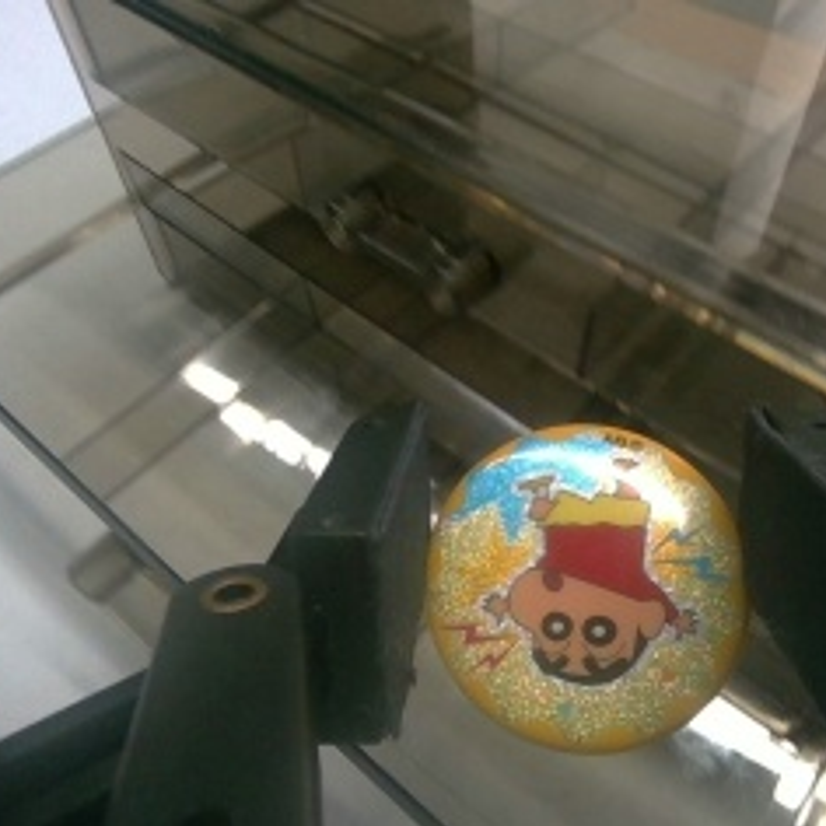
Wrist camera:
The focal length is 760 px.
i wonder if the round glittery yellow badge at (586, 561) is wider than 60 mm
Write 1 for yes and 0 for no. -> 0
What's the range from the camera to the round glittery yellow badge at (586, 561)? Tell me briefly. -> It's about 83 mm away.
